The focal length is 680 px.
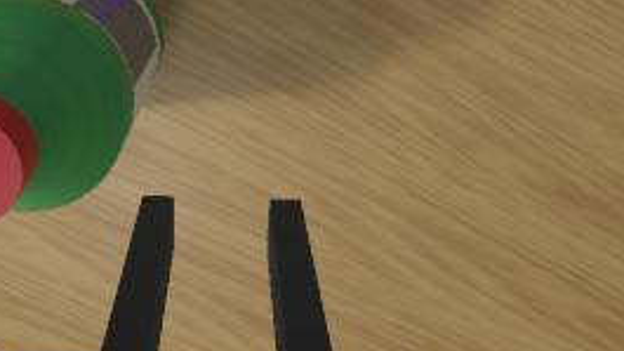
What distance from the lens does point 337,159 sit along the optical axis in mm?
309

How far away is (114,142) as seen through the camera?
0.19 m

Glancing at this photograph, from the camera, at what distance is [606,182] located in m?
0.33

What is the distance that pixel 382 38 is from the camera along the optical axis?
0.29 metres
